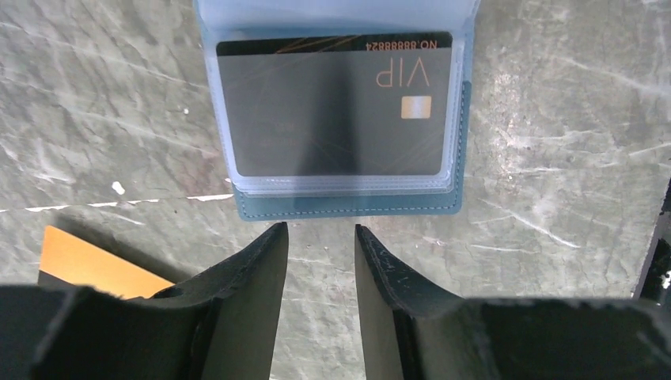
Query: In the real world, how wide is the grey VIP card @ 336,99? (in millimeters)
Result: 53 mm
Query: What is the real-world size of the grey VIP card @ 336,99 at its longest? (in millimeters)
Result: 85 mm
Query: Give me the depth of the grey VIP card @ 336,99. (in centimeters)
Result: 12.9 cm
